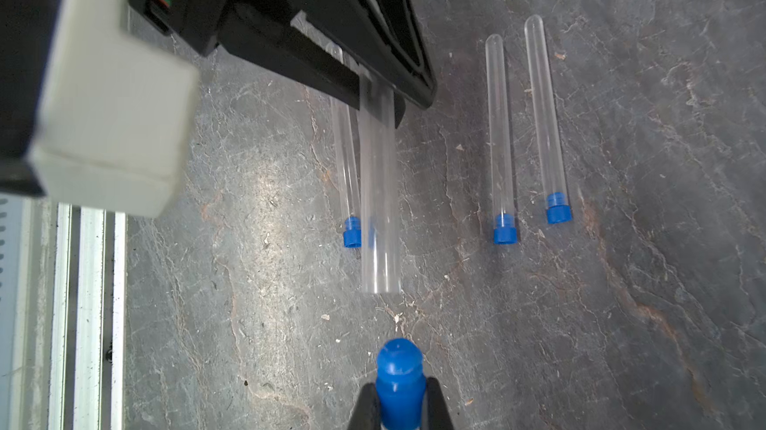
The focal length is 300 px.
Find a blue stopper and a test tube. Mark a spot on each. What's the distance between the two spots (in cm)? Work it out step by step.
Blue stopper: pixel (400, 383), depth: about 8.6 cm
Test tube: pixel (558, 210), depth: about 21.8 cm
Difference in the image plane: about 13.5 cm
Depth difference = 21.8 - 8.6 = 13.2 cm
Straight-line distance = sqrt(difference in the image plane^2 + depth difference^2) = sqrt(13.5^2 + 13.2^2) = 18.9 cm
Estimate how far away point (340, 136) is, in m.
0.243
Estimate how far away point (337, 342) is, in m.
0.224
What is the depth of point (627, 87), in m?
0.239
